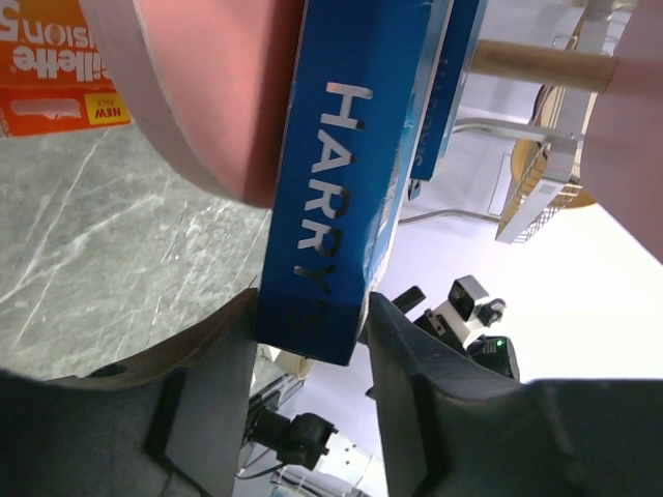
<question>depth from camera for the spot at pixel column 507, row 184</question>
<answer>88.6 cm</answer>
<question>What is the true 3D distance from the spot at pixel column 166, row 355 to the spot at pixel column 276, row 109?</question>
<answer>8.0 cm</answer>
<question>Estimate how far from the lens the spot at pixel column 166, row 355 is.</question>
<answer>8.5 cm</answer>
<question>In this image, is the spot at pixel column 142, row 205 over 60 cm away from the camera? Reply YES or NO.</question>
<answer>NO</answer>
